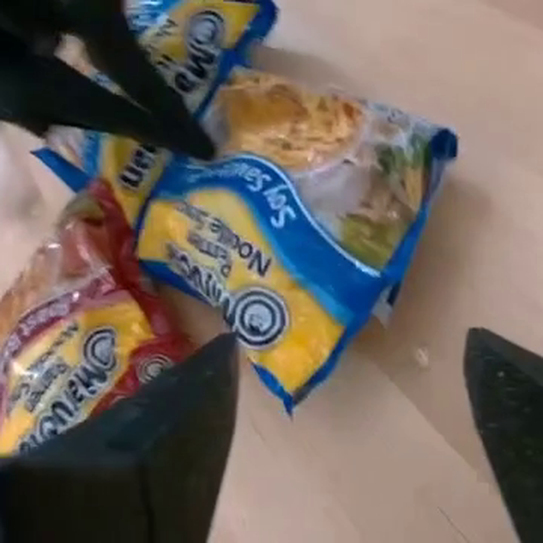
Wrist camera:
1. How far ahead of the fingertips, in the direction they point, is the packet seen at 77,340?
4.3 inches
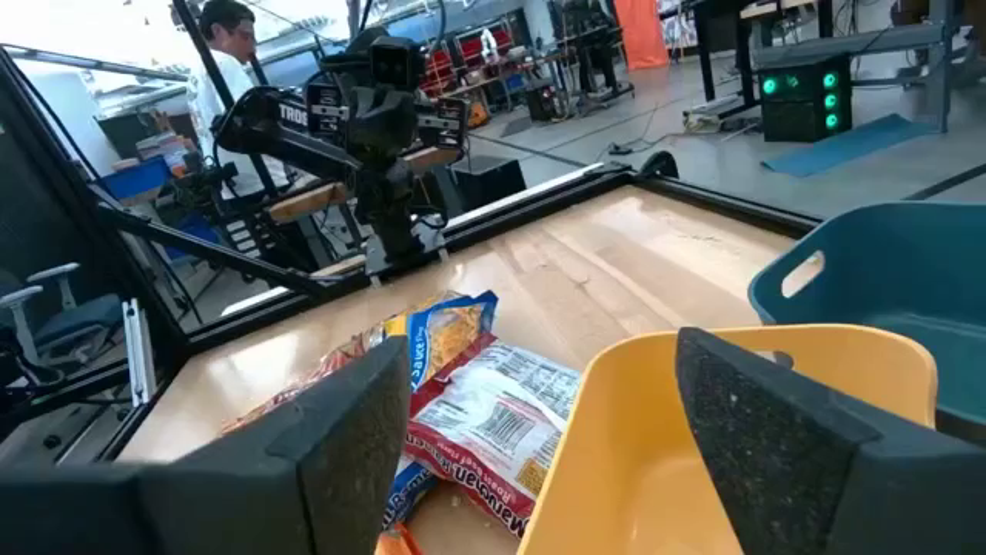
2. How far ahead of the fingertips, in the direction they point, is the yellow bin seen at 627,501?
4.3 inches
